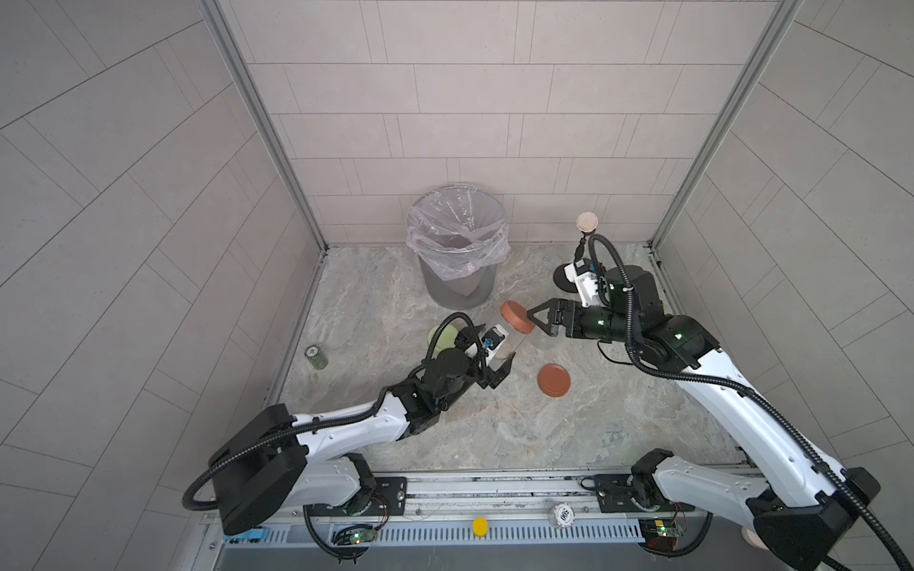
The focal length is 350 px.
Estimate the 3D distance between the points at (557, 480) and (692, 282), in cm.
70.7
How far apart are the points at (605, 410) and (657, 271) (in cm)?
54.8
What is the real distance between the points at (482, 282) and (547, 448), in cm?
49.0
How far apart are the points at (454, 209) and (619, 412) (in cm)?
68.2
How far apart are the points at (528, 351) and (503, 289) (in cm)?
22.6
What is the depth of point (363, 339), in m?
0.988
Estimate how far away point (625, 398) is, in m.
0.884
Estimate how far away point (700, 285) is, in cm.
103.4
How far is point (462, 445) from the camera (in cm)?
81.0
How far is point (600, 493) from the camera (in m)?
0.741
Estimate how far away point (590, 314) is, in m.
0.607
